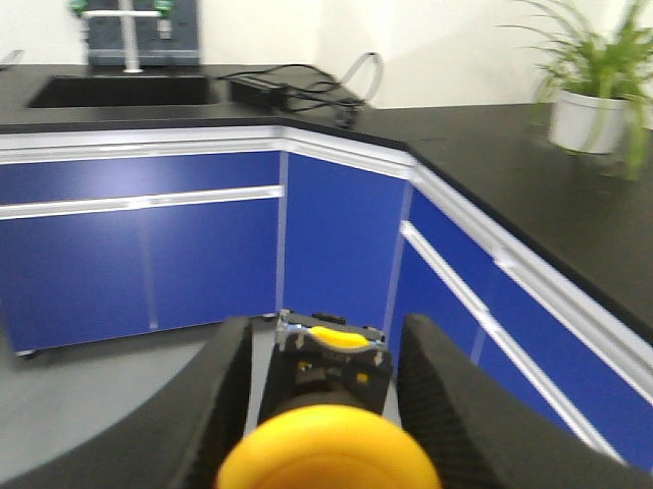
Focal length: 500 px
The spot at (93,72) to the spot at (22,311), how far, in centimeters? 77.4 centimeters
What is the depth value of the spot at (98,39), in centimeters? 166.4 centimeters
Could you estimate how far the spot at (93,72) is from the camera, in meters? 1.642 meters
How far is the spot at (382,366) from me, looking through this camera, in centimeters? 11.4 centimeters
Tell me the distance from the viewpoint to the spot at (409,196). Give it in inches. 49.9 inches
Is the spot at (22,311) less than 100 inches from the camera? yes
